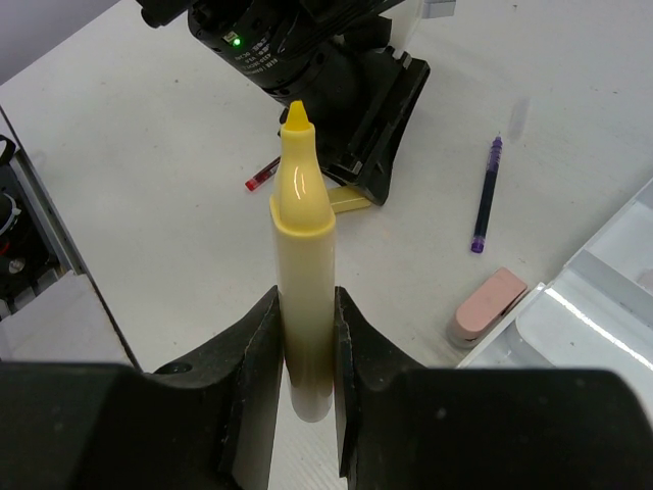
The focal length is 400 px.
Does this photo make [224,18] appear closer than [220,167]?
Yes

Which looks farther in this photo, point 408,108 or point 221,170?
point 221,170

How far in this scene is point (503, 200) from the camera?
341 mm

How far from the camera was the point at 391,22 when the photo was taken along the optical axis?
0.876 ft

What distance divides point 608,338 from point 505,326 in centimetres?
8.5

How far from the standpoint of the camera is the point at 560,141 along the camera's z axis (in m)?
0.352

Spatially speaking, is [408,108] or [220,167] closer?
[408,108]

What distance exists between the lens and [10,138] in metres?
0.539

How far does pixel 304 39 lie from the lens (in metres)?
0.212

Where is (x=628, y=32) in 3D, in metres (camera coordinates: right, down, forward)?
(0.293, -0.213, 0.385)

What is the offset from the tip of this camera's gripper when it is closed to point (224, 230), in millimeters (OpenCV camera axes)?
(-94, -37, 245)

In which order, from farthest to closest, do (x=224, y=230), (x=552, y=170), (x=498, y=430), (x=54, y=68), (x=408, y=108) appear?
(x=54, y=68), (x=224, y=230), (x=552, y=170), (x=408, y=108), (x=498, y=430)

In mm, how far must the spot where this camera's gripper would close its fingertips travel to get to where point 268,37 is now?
140

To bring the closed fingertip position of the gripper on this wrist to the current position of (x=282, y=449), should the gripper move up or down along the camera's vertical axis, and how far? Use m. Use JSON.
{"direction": "down", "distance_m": 0.133}

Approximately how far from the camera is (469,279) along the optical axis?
320 millimetres

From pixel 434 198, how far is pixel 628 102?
7.63 inches

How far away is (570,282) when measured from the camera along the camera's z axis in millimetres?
299

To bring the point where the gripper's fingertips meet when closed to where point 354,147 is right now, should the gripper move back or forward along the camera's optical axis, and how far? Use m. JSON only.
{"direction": "forward", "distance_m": 0.123}

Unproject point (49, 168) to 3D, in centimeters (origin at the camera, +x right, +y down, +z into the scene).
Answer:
(-34.7, -10.3, 49.4)

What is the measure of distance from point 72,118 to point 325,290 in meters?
0.574

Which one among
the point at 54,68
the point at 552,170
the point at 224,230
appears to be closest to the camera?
the point at 552,170

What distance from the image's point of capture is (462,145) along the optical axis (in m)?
0.373

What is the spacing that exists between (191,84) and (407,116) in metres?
0.328

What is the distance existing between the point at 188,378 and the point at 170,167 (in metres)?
0.450

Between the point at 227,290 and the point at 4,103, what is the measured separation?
19.88 inches

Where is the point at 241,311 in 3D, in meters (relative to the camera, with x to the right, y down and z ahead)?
(-0.076, 0.054, 0.353)

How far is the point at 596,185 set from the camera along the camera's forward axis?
0.329m
